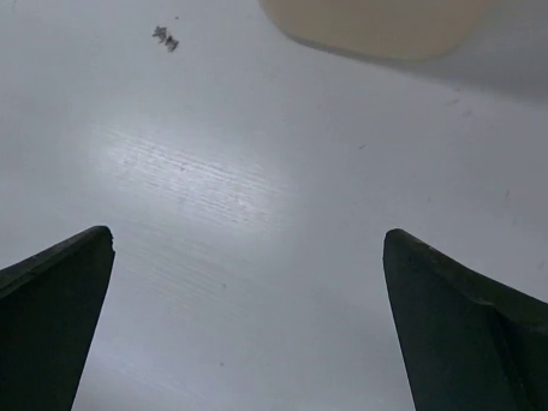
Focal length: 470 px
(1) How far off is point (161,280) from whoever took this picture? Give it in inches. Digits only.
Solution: 15.9
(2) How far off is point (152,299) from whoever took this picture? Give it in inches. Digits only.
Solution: 15.9
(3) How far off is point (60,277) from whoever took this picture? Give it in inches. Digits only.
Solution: 4.4
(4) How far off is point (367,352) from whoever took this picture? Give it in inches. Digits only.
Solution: 14.7
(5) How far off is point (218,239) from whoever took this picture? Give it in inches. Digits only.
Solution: 15.8
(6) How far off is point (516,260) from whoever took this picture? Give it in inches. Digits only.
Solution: 14.3
